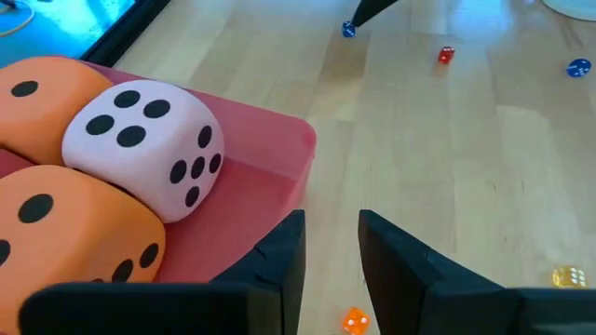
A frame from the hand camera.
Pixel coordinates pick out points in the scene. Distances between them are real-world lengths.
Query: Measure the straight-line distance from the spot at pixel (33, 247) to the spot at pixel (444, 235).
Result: approx. 26.3 cm
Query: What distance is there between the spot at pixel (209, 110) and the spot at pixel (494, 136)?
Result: approx. 27.3 cm
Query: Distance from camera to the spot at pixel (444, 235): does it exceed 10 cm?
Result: yes
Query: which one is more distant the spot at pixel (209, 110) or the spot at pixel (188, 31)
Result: the spot at pixel (188, 31)
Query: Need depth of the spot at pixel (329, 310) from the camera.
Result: approx. 20.9 cm
